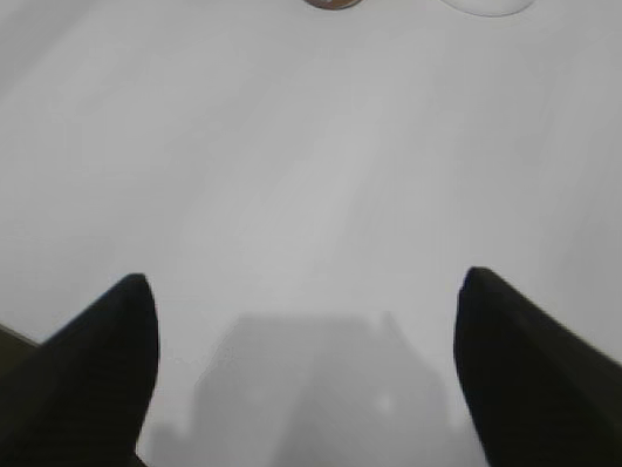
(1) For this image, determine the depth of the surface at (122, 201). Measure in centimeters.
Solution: 29.8 centimeters
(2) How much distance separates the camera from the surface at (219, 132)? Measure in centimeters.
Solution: 32.4 centimeters
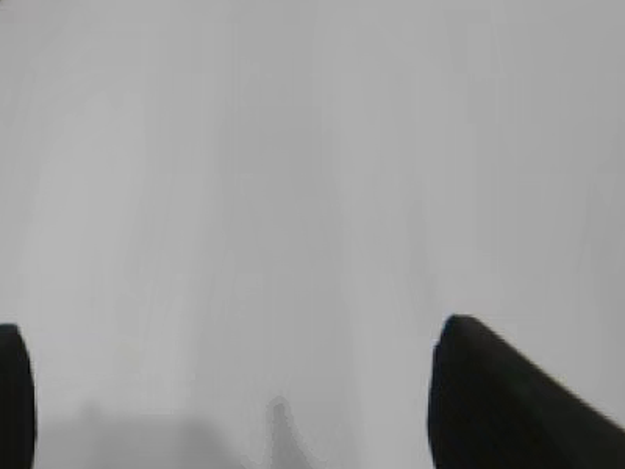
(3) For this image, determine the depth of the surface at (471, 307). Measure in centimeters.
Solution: 31.4 centimeters
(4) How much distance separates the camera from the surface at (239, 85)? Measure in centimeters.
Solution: 36.6 centimeters
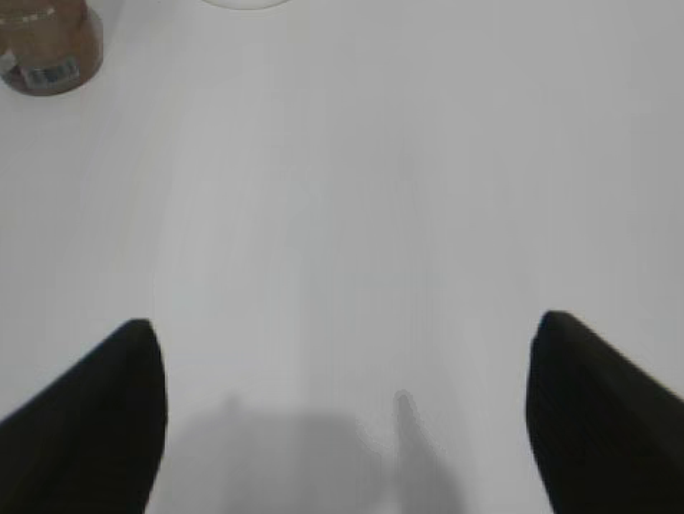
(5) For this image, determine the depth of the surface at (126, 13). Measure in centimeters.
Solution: 40.4 centimeters
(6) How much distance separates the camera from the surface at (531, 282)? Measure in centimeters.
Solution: 30.7 centimeters
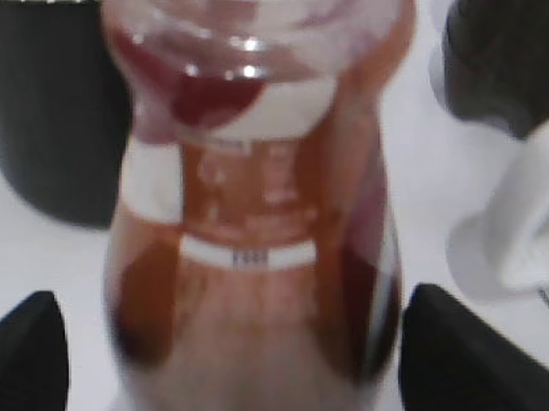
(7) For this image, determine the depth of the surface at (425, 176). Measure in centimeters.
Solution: 20.2 centimeters
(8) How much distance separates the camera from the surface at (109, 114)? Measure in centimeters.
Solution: 15.1 centimeters
